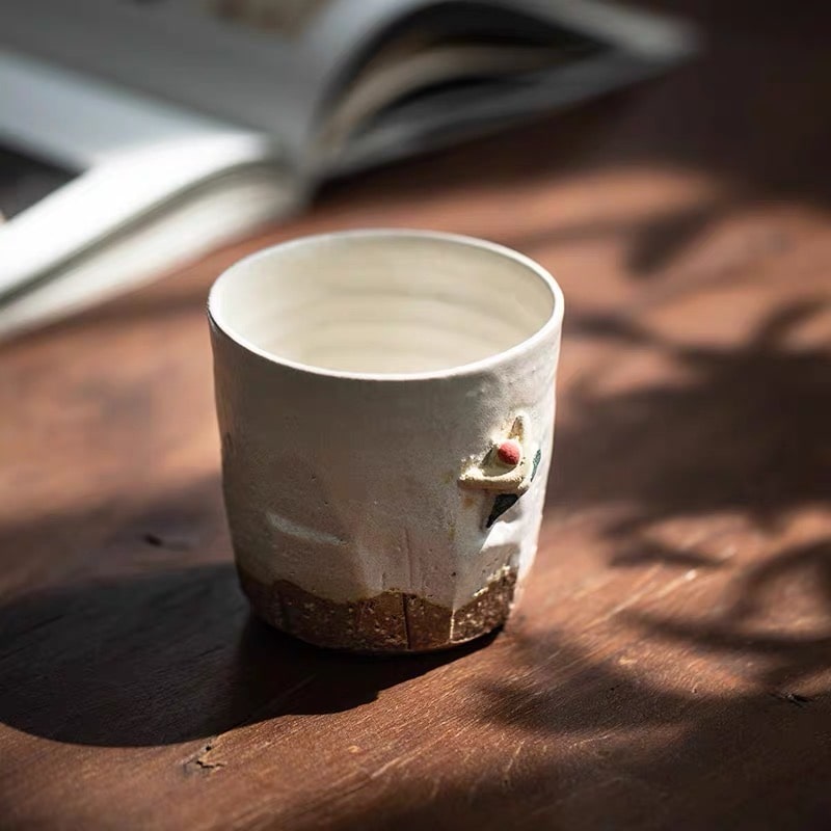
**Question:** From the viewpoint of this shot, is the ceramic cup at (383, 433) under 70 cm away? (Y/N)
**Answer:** Y

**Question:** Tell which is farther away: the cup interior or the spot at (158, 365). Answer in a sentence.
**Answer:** From the camera's viewpoint, the farther of the cup interior and the spot at (158, 365) is the spot at (158, 365).

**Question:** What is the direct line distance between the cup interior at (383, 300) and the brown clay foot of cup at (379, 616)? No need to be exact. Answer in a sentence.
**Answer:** Taking depth into account, the cup interior at (383, 300) and the brown clay foot of cup at (379, 616) are 9 cm apart.

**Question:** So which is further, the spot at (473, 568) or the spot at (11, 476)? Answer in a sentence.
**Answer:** Seen from the camera, of the spot at (473, 568) and the spot at (11, 476) the further one is the spot at (11, 476).

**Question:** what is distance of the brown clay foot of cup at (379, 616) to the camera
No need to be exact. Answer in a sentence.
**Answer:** In camera coordinates, the brown clay foot of cup at (379, 616) has a depth of 46 cm.

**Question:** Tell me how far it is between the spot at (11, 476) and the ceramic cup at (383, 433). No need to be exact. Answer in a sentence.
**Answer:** From the spot at (11, 476) to the ceramic cup at (383, 433) it is 15 cm.

